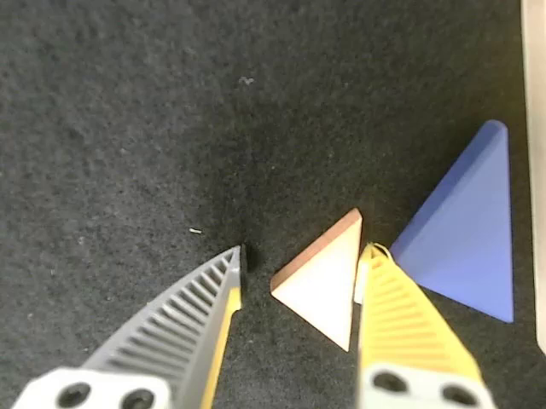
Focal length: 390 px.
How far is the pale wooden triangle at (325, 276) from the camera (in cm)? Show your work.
Real size ≈ 2.3 cm
Edge pixels: (278, 272), (355, 280)
Size in the image = √((355 - 278)² + (280 - 272)²) = 77 px
Depth = focal length × real size / size in the image = 390 × 2.3 / 77 = 11.6 cm
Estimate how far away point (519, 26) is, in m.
0.09
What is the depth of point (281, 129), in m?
0.10
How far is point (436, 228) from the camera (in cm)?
10.4
